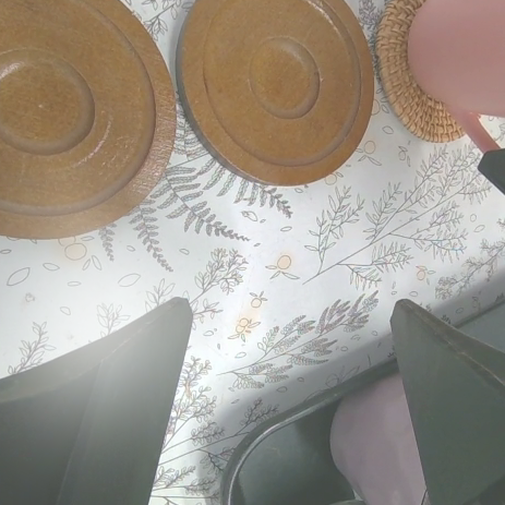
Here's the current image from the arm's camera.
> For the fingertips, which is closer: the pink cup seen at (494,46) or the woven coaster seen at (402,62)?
The pink cup.
